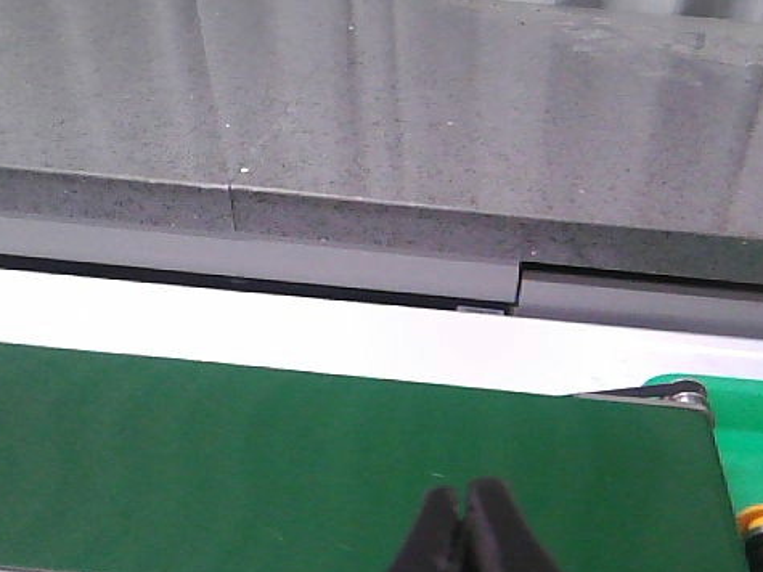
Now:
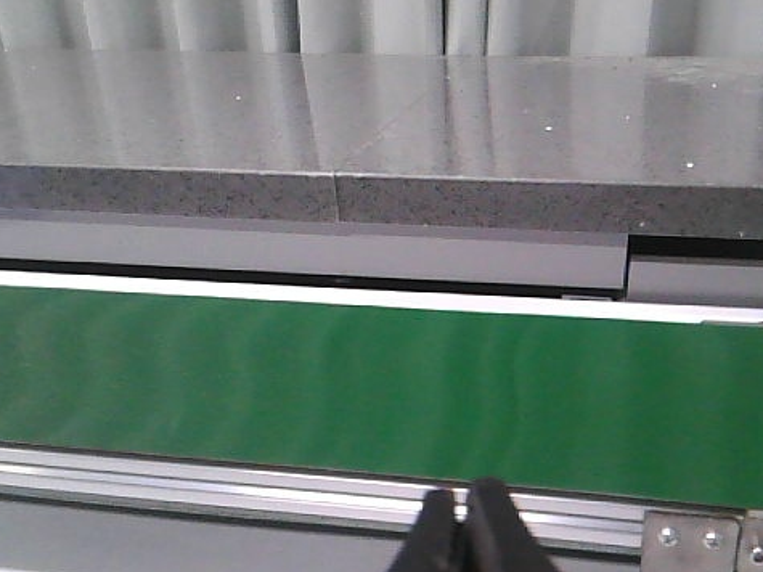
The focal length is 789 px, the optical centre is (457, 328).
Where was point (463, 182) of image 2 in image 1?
[361, 203]
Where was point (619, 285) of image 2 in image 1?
[511, 299]
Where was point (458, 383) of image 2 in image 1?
[348, 473]
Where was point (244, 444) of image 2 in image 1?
[142, 557]
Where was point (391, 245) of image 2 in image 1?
[288, 254]
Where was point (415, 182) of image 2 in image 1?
[312, 200]
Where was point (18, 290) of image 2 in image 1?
out of view
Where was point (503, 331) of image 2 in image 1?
[393, 404]
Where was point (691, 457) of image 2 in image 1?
hidden
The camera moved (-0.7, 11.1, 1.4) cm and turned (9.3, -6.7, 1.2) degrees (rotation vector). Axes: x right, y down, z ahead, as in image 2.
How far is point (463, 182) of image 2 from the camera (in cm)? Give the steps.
Match in image 1: (361, 203)
Lens distortion: small
Corrected for the turn = (361, 203) rotated by (-9.3, 6.7, -1.2) degrees = (453, 334)
Disparity in y = 334 − 182 = 152 px
Pixels from centre = 334 − 328 = 6 px
Depth = (focal length × move down − pixels from centre × move ahead) / disparity = (789 × 11.1 − 6 × 1.4) / 152 = (8757.9 − 8.4) / 152 = 8749.5 / 152 = 57.6 cm
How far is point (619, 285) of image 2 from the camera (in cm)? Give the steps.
Match in image 1: (511, 299)
Lens distortion: small
Corrected for the turn = (511, 299) rotated by (-9.3, 6.7, -1.2) degrees = (607, 426)
Disparity in y = 426 − 285 = 141 px
Pixels from centre = 426 − 328 = 98 px
Depth = (focal length × move down − pixels from centre × move ahead) / disparity = (789 × 11.1 − 98 × 1.4) / 141 = (8757.9 − 137.2) / 141 = 8620.7 / 141 = 61.1 cm
